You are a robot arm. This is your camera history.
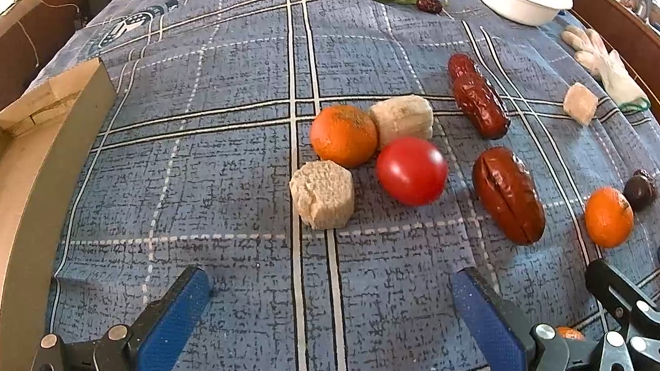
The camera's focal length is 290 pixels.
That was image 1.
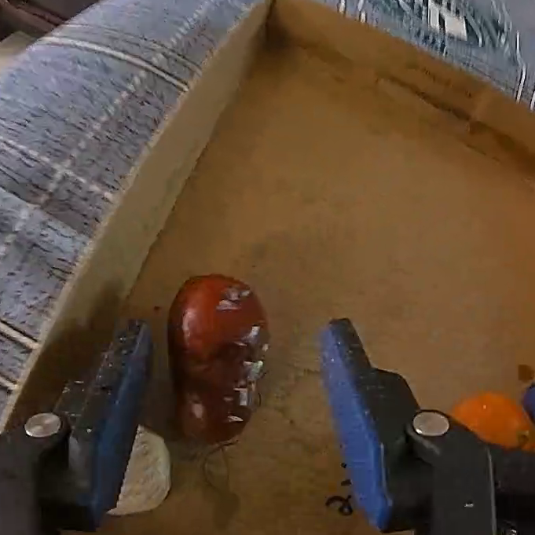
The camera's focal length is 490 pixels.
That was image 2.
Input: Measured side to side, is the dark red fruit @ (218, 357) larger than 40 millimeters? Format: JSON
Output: {"value": false}
